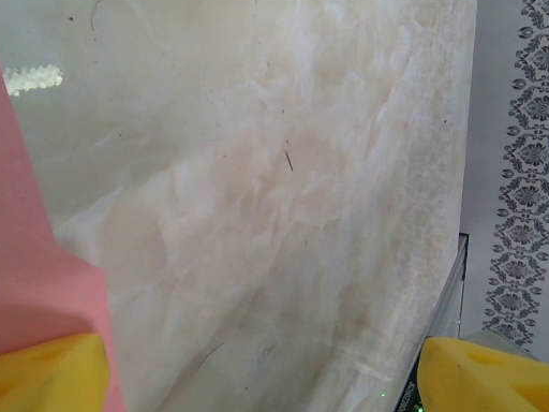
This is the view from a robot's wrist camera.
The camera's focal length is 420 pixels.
Q1. Quick one: the spot at (x=346, y=86) nearer the lens than the spot at (x=547, y=270)? True or false?
A1. true

Q2. Depth to the spot at (x=542, y=194), please. Measure in m. Tell me briefly.
A2. Looking through the camera, the spot at (x=542, y=194) is about 0.555 metres away.

Q3. Please determine whether the spot at (x=76, y=365) is closer to the camera than the spot at (x=350, y=70). True or false?
A3. true

Q4. Estimate how far from the lens the spot at (x=127, y=196) is. Measure in m. Tell me briefly.
A4. In camera coordinates, the spot at (x=127, y=196) has a depth of 0.102 metres.

Q5. Estimate how far from the lens the spot at (x=130, y=64) is. Measure in m. Tell me briefly.
A5. The camera is separated from the spot at (x=130, y=64) by 0.097 metres.

